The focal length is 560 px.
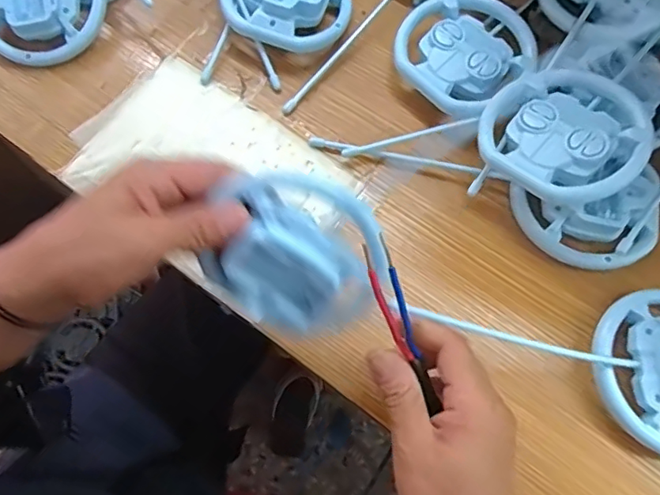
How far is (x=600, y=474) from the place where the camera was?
1.186ft

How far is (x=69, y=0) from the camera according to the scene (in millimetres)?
428

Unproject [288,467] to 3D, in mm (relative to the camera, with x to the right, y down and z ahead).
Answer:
(-80, 414, 1043)

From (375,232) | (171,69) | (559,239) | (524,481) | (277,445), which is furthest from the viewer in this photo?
(277,445)

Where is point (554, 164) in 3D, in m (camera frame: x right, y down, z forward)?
(0.146, -0.054, 0.376)

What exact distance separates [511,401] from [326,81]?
0.28 m

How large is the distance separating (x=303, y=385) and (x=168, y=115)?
0.73 m

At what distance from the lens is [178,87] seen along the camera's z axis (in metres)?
0.43

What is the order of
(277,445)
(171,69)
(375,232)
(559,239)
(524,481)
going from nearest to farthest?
(375,232) → (524,481) → (559,239) → (171,69) → (277,445)

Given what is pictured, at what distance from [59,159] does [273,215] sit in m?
0.23

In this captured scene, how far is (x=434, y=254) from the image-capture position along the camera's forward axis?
15.81 inches

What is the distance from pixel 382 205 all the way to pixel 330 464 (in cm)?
76.5

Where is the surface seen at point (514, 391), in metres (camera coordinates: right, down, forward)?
(0.121, 0.095, 0.377)

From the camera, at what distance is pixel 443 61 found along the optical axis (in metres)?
0.43

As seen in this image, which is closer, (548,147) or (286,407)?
(548,147)

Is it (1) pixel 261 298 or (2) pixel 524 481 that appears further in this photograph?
(2) pixel 524 481

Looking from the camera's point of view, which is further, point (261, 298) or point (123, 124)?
point (123, 124)

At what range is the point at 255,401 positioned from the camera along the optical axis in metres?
1.04

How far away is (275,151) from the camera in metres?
0.42

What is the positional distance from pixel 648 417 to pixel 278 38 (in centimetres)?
36.6

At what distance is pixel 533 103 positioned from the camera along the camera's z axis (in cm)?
39.6

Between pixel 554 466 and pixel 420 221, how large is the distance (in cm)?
18.0

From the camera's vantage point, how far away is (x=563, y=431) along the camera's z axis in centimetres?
37.1
